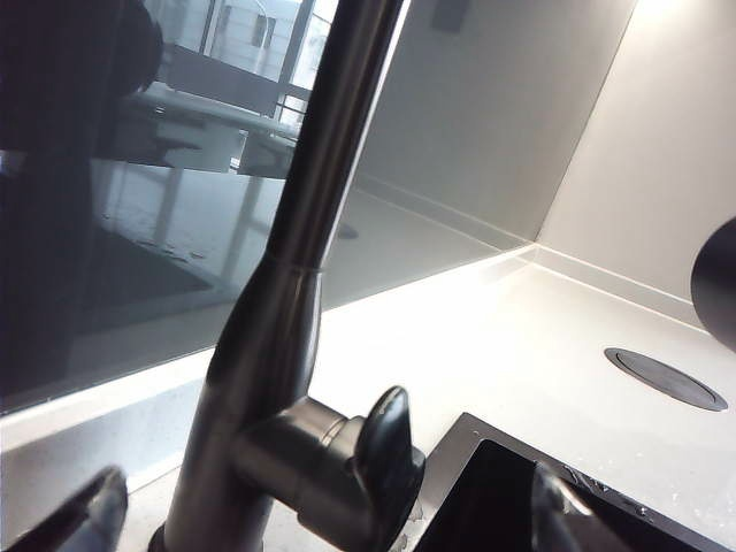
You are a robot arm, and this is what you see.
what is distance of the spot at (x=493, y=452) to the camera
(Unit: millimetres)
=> 408 mm
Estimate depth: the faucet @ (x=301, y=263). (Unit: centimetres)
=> 19.3 cm
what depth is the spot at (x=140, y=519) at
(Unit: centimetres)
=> 24.2 cm
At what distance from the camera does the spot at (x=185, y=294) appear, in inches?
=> 11.1 in
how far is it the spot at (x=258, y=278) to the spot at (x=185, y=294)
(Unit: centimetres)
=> 10.5 cm
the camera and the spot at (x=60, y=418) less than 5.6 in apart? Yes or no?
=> No
